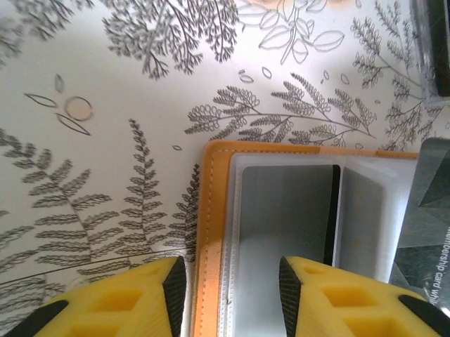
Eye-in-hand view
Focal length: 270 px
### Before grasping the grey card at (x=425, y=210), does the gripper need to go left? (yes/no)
no

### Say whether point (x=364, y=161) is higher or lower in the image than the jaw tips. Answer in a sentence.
Point (x=364, y=161) is higher in the image.

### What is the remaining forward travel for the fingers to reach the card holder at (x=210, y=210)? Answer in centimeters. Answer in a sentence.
The card holder at (x=210, y=210) lies ahead of the gripper tips, along the gripper axis, by 1.4 centimeters.

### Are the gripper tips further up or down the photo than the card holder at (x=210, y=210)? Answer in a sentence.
In the photo, the gripper tips appear further down.

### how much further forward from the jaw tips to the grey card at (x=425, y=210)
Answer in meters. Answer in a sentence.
Projected onto the approach axis, the distance from the fingertips to the grey card at (x=425, y=210) comes to 0.008 meters.

